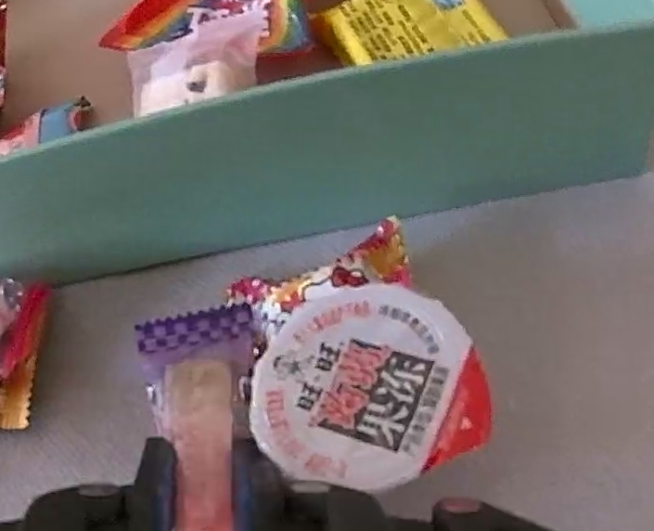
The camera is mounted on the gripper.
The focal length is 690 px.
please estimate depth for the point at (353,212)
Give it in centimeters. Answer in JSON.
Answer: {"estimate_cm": 20.0}
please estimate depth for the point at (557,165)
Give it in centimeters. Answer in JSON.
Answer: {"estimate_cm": 19.4}
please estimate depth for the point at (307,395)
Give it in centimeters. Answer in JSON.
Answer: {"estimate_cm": 13.3}
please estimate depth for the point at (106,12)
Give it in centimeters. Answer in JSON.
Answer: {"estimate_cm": 29.6}
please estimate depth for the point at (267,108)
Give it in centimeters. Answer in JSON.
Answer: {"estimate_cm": 16.3}
